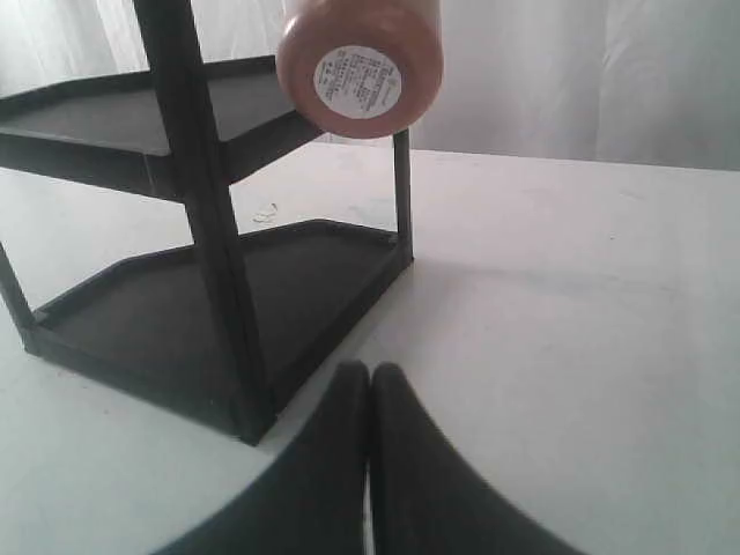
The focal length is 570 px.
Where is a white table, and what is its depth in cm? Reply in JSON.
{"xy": [579, 301], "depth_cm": 45.4}
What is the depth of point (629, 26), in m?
0.696
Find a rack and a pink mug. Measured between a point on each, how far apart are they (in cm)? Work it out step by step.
Rack: at (195, 231), depth ≈ 28.0 cm
Pink mug: at (360, 65), depth ≈ 28.1 cm
Offset across the image ≈ 11.5 cm
Depth offset = 28.1 - 28.0 = 0.1 cm
Straight-line distance = √(offset across the image² + depth offset²) = √(11.5² + 0.1²) = 11.5 cm
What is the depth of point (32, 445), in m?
0.359
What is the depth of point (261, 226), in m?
0.620
